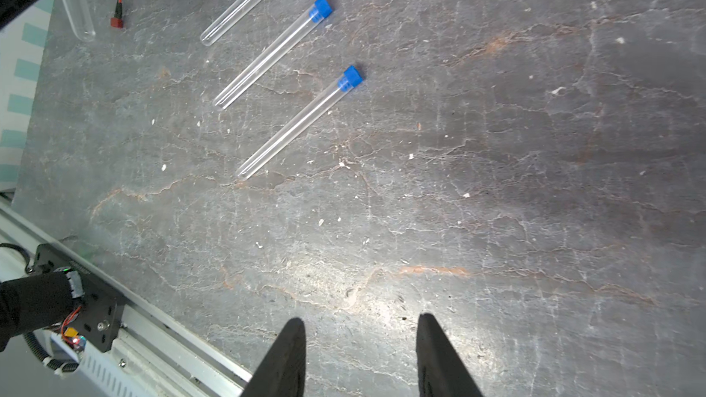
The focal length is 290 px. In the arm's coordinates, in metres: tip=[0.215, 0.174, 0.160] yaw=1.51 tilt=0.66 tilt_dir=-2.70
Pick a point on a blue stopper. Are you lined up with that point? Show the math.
Blue stopper: pixel (321, 8)
Going straight down, the gripper lands at: (423, 263)
Offset right in the picture ≈ -0.090 m
Offset up in the picture ≈ 0.218 m
Picture right, in the arm's axes = (cos(yaw), sin(yaw)) = (cos(1.51), sin(1.51)) = (0.061, 0.998)
Picture up, in the arm's axes = (-sin(yaw), cos(yaw)) = (-0.998, 0.061)
Move = offset right × picture right + offset up × picture up = -0.090 × (0.061, 0.998) + 0.218 × (-0.998, 0.061) = (-0.223, -0.077) m
New position = tip + move = (0.215, 0.174) + (-0.223, -0.077) = (-0.008, 0.097) m
Distance to move = √((-0.223)² + (-0.077)²) = 0.236 m
Lined up (within 0.02 m)? 0.236 ≥ 0.02, so no
